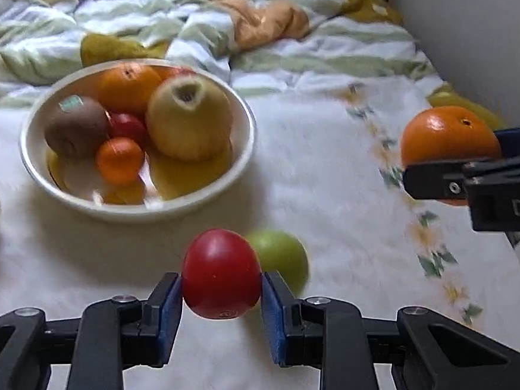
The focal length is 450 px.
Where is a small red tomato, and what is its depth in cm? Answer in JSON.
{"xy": [220, 265], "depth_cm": 13.8}
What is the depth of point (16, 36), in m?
0.829
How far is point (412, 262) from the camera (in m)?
0.326
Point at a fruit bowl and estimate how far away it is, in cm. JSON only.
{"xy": [74, 182], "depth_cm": 34.5}
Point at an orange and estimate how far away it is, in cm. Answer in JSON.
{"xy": [124, 90], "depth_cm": 37.4}
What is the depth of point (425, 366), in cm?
7.3
